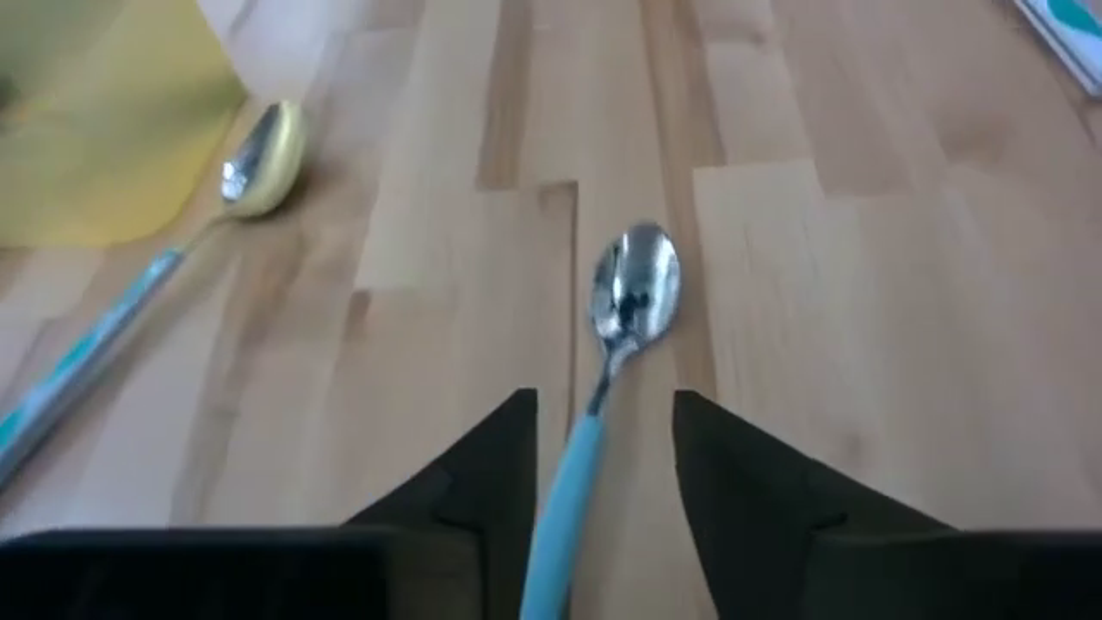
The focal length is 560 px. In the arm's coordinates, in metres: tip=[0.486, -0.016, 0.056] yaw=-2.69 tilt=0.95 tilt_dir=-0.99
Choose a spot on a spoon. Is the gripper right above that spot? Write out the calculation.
Spoon: pixel (632, 300)
Going straight down, the gripper lands at: (630, 494)
Error right in the picture ≈ 0.006 m
Error up in the picture ≈ 0.056 m
Picture right, in the arm's axes = (cos(yaw), sin(yaw)) = (cos(-2.69), sin(-2.69)) = (-0.900, -0.436)
Picture up, in the arm's axes = (-sin(yaw), cos(yaw)) = (0.436, -0.900)
Move = error right × picture right + error up × picture up = 0.006 × (-0.900, -0.436) + 0.056 × (0.436, -0.900) = (0.019, -0.053) m
New position = tip + move = (0.486, -0.016) + (0.019, -0.053) = (0.505, -0.069) m
Length of the move = √(0.019² + (-0.053)²) = 0.056 m
Lined up (within 0.02 m)? 0.056 ≥ 0.02, so no
